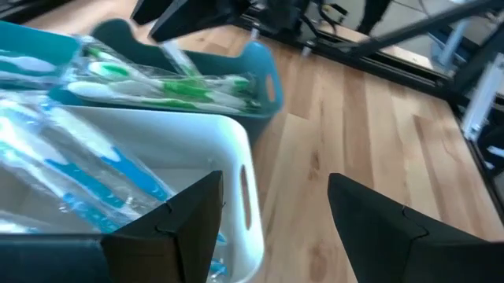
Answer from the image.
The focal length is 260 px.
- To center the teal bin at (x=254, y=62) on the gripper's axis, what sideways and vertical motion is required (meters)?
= 0.010 to the left, 0.041 up
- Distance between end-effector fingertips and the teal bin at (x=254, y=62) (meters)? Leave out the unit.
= 0.269
